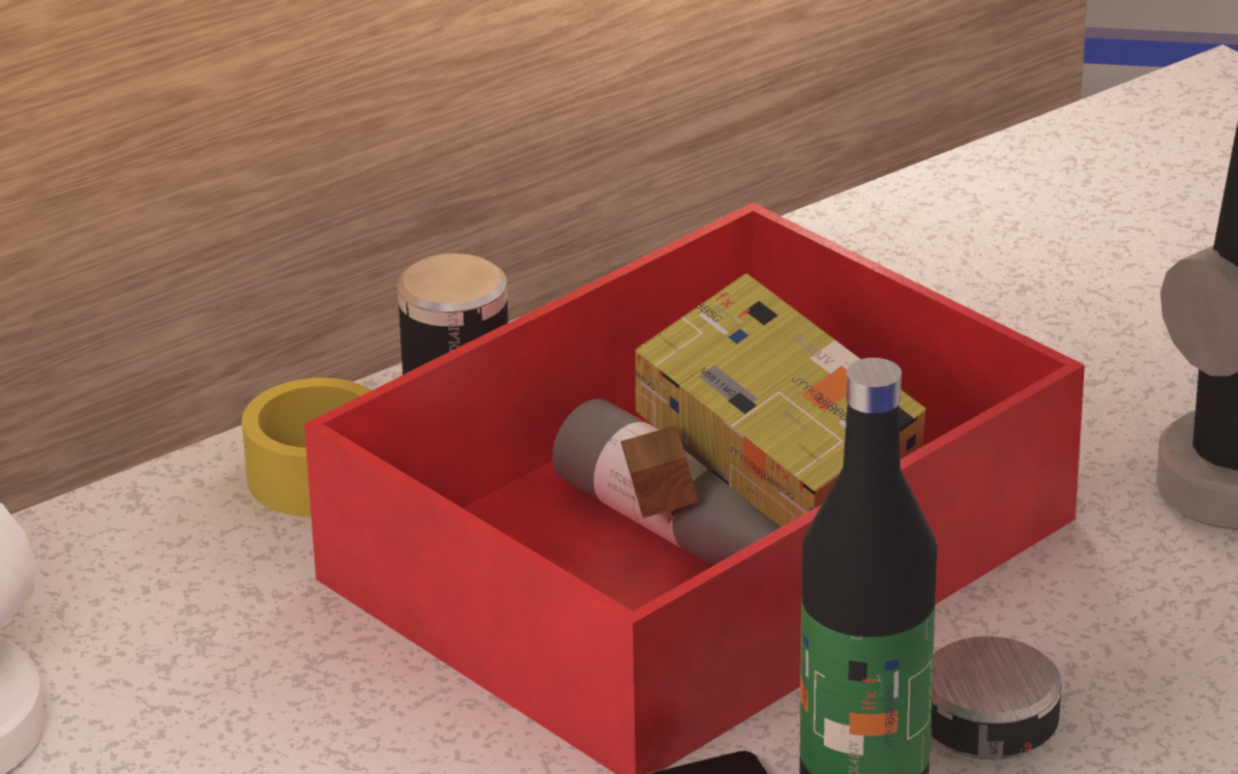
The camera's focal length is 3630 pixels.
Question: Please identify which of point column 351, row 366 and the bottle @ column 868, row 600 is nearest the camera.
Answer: bottle @ column 868, row 600

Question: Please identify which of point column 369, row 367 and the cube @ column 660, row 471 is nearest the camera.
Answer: cube @ column 660, row 471

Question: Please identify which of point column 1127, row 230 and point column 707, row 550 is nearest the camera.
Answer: point column 707, row 550

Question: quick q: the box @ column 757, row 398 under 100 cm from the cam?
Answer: no

